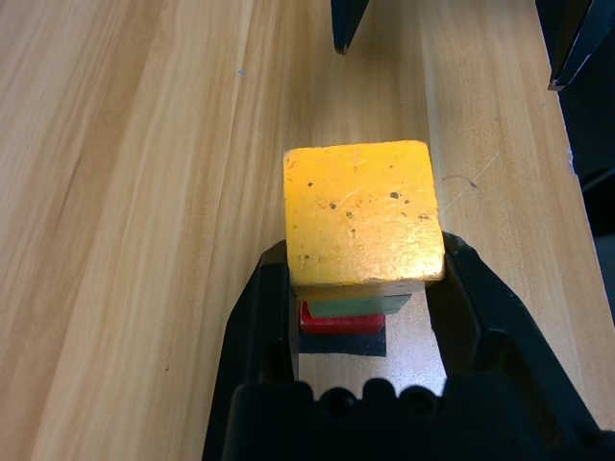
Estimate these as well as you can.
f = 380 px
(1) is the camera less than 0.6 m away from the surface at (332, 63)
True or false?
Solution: true
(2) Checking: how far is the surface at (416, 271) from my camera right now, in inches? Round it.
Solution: 4 in
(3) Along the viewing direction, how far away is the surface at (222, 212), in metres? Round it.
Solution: 0.24 m
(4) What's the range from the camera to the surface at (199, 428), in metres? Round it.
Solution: 0.19 m
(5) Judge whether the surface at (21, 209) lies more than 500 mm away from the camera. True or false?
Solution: false
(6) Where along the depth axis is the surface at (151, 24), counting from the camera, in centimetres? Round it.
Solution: 30 cm
